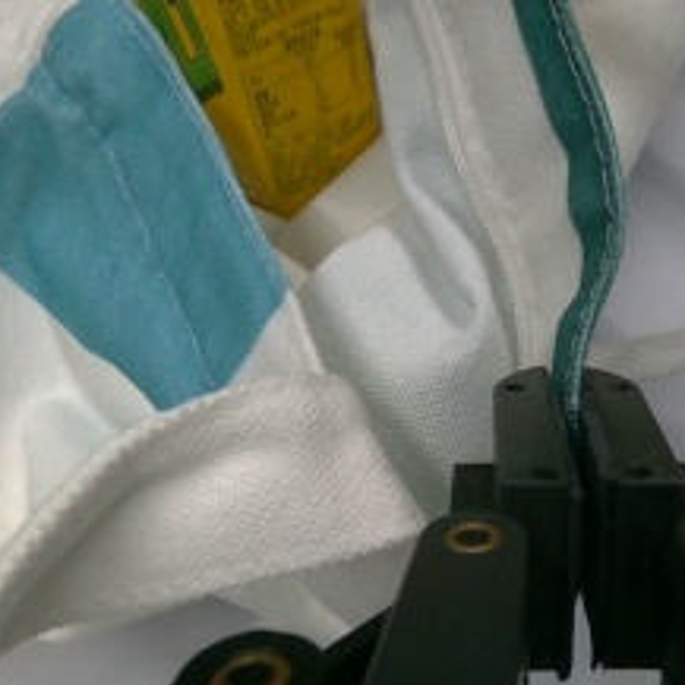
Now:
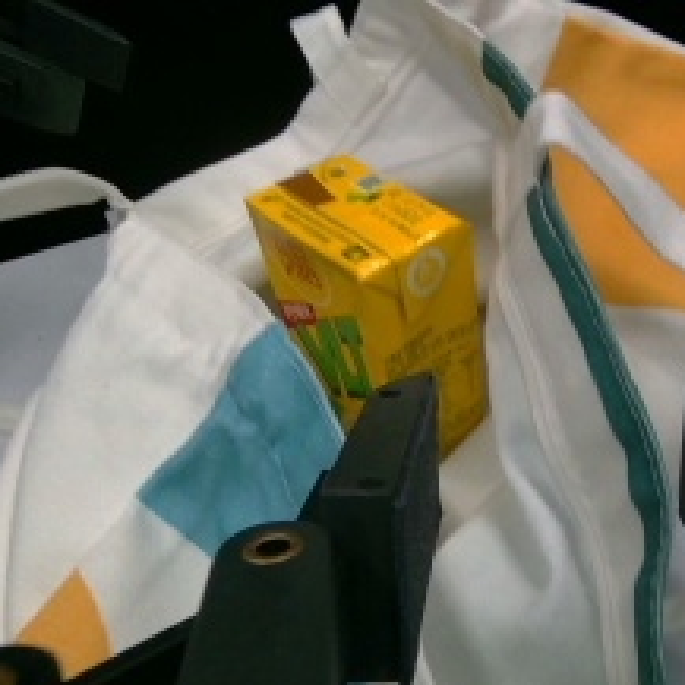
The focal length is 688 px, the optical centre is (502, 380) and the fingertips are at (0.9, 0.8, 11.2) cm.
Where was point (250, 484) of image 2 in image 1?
[74, 187]
